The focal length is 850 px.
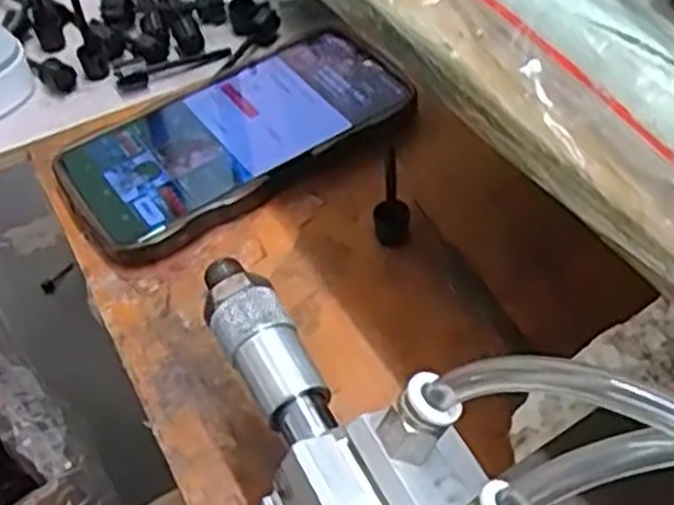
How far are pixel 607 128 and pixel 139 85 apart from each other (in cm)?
30.0

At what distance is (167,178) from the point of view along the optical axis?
1.259ft

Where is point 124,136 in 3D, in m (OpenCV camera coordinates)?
(-0.101, -0.055, 0.403)

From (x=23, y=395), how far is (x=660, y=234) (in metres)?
0.548

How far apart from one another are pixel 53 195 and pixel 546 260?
228 mm

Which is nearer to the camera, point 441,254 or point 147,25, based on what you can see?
point 441,254

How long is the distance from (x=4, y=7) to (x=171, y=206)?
20.2 cm

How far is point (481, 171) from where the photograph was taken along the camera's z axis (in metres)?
0.383

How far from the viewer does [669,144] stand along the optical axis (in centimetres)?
19.3

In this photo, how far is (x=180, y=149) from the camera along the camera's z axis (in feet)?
1.291

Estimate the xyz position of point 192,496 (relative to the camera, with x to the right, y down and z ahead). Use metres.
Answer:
(-0.053, 0.089, 0.305)

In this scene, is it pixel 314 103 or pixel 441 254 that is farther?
pixel 314 103

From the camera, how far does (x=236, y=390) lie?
0.330m

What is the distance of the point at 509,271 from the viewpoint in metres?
0.354

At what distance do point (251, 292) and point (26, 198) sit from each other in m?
1.129

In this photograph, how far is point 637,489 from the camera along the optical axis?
0.238m

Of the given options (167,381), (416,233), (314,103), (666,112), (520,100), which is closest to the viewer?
(666,112)

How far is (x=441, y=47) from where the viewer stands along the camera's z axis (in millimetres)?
240

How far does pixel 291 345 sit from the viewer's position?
0.258 meters

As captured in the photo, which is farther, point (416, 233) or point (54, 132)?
point (54, 132)

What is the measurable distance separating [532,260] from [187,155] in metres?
0.162

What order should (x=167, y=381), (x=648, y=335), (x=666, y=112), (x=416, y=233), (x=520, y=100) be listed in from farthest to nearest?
(x=416, y=233) → (x=167, y=381) → (x=648, y=335) → (x=520, y=100) → (x=666, y=112)

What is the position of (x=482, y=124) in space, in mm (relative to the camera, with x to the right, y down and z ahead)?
(39, -34, 231)
